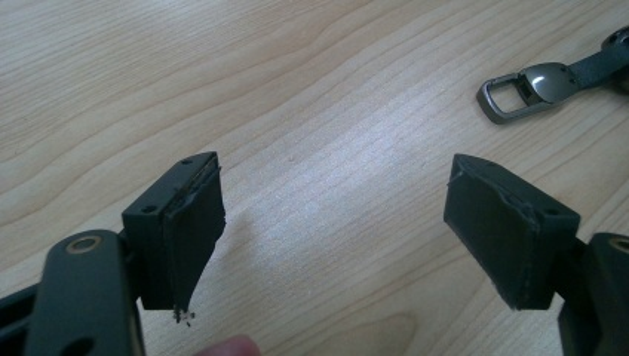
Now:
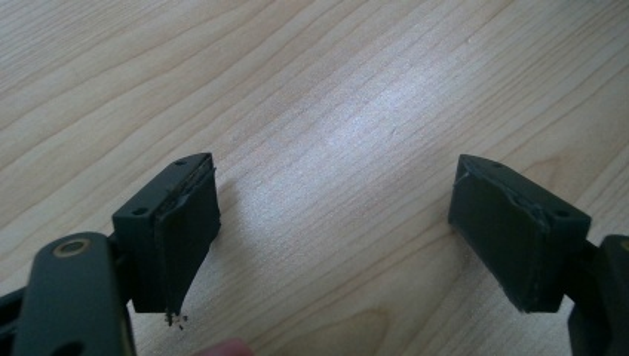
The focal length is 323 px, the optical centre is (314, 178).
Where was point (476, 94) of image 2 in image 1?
[492, 139]
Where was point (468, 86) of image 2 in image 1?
[485, 133]
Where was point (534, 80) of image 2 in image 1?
[540, 132]
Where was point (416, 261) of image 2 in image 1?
[440, 275]
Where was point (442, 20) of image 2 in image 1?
[465, 77]
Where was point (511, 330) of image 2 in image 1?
[520, 339]
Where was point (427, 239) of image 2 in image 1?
[451, 257]
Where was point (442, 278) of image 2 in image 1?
[463, 290]
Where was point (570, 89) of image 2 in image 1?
[569, 142]
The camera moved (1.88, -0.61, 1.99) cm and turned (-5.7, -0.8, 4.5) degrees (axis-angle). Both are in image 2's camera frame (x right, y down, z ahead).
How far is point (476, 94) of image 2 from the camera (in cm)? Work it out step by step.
Same point in image 1: (492, 139)
Lens distortion: small
Corrected for the turn = (492, 139) rotated by (5.7, 0.8, -4.5) degrees = (496, 91)
Parallax in x = 496 - 476 = 20 px
Pixels from centre = 496 - 314 = 182 px
Depth = (focal length * move right - pixels from centre * move ahead) / parallax = (323 * 1.88 - 182 * 1.99) / 20 = (607.24 - 362.18) / 20 = 245.06 / 20 = 12.3 cm
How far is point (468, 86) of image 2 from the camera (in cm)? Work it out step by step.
Same point in image 1: (485, 133)
Lens distortion: small
Corrected for the turn = (485, 133) rotated by (5.7, 0.8, -4.5) degrees = (489, 85)
Parallax in x = 489 - 468 = 21 px
Pixels from centre = 489 - 314 = 175 px
Depth = (focal length * move right - pixels from centre * move ahead) / parallax = (323 * 1.88 - 175 * 1.99) / 21 = (607.24 - 348.25) / 21 = 258.99 / 21 = 12.3 cm
